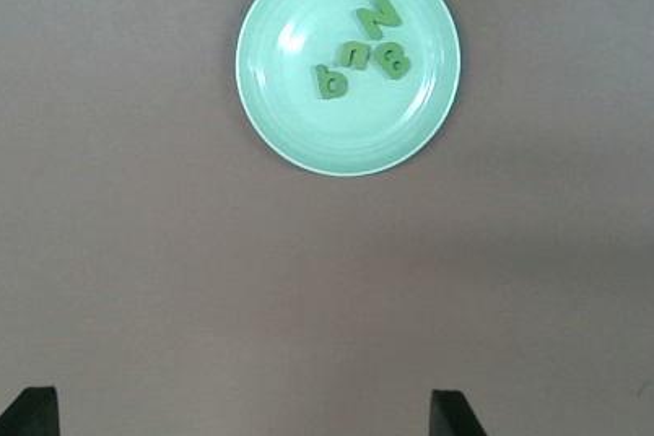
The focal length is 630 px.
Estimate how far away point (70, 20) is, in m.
0.60
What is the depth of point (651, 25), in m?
0.56
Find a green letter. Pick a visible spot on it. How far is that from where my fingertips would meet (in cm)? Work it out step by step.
Where the fingertips would meet: pixel (243, 426), depth ~ 16.4 cm
Green letter: pixel (392, 57), depth ~ 57.4 cm
Forward = object depth - fingertip depth = 57.4 - 16.4 = 41.0 cm
Right of the fingertips ~ 11.0 cm
Down from the fingertips ~ -18.0 cm
Total distance = sqrt(forward**2 + right**2 + down**2) = sqrt(41.0**2 + 11.0**2 + (-18.0)**2) = 46.1 cm
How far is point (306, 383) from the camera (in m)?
0.65
